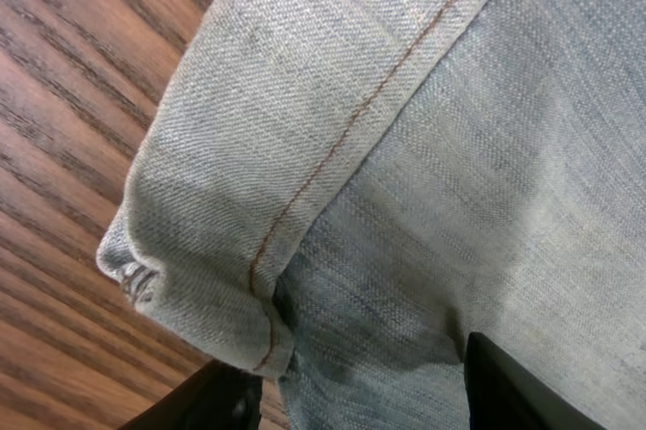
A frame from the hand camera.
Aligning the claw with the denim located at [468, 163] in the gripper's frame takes two centimetres to the right and four centimetres up.
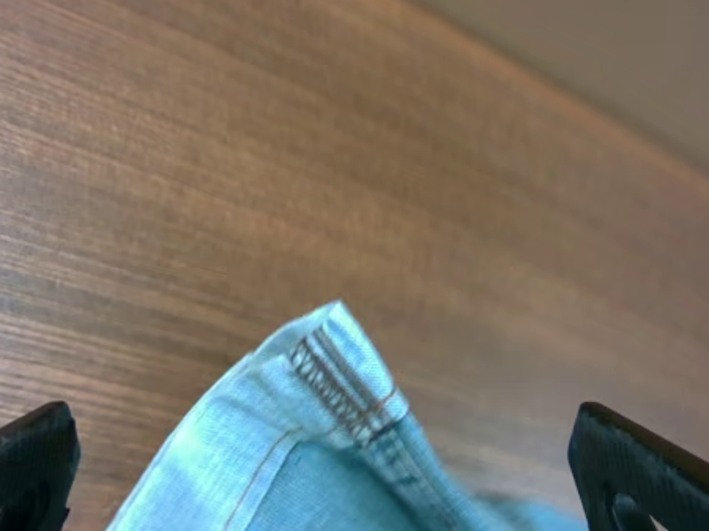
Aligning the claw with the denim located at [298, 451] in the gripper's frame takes one centimetre to the left and eight centimetres down.
